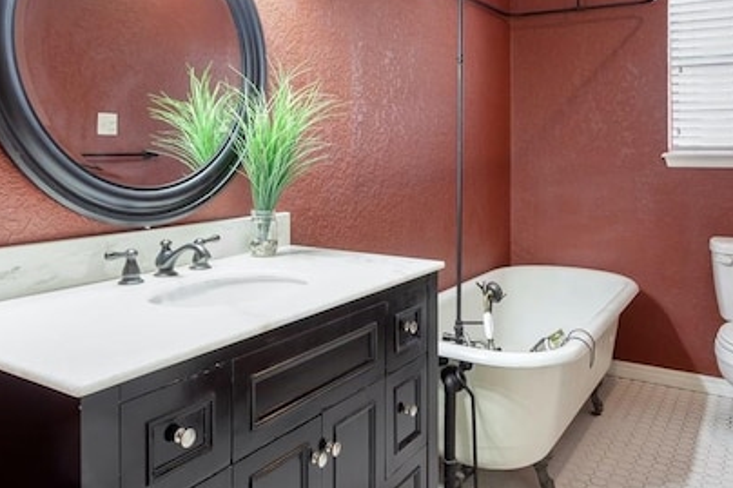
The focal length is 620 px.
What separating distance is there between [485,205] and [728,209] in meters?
1.20

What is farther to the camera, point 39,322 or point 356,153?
point 356,153

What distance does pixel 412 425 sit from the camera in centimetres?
158

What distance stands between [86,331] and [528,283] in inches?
103

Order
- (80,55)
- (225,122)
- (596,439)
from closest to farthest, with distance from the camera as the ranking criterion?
(80,55) → (225,122) → (596,439)

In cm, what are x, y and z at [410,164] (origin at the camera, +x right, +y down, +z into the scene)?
(19, -34, 261)

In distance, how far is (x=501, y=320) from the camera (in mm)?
3199

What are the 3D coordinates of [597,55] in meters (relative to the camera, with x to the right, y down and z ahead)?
(1.26, -1.03, 3.25)

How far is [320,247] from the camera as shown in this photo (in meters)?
2.12

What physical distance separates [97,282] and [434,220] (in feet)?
5.46

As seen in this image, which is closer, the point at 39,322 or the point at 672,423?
the point at 39,322

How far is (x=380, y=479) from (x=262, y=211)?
752 mm

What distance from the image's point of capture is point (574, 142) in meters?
3.38

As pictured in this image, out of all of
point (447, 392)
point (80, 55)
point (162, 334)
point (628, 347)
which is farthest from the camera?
point (628, 347)

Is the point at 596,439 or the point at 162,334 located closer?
the point at 162,334

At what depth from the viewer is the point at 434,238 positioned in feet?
9.25

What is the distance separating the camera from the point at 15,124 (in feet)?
4.17

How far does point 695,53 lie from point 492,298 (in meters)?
1.70

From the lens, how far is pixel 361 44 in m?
2.28

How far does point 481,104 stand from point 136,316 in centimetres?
246

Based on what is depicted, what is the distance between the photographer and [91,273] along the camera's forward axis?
1424 mm

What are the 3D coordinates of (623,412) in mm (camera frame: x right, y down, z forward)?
(1227, 798, 2980)

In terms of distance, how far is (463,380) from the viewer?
2076 mm
